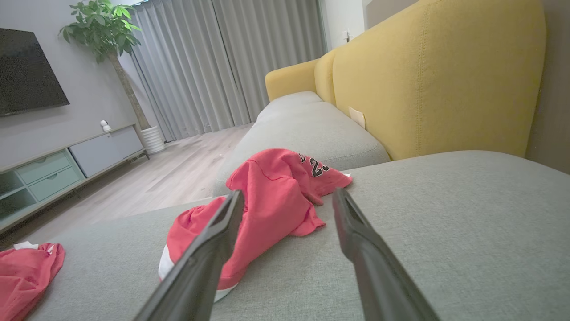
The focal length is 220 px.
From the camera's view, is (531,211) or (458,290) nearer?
(458,290)

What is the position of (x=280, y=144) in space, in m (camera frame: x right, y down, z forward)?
(-0.017, -0.118, 0.757)

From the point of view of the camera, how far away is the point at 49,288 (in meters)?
0.304

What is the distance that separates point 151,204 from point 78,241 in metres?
1.187

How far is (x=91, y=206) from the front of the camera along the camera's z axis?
1.781 m

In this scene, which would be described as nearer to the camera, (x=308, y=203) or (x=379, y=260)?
(x=379, y=260)

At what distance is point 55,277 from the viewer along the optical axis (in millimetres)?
327

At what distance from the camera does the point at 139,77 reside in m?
3.506

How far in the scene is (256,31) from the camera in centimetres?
328.5

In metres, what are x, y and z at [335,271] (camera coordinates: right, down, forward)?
(0.051, 0.095, 0.223)

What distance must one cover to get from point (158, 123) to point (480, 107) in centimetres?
435.6

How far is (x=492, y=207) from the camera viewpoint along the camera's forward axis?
0.841 feet

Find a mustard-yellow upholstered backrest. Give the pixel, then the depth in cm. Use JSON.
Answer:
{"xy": [436, 76], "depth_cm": 46.9}

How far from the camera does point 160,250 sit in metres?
0.323

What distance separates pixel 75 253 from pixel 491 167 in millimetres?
735

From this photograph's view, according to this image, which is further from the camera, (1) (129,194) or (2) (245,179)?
(1) (129,194)

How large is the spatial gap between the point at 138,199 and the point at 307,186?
176.0 centimetres

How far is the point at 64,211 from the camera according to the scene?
1.832 metres
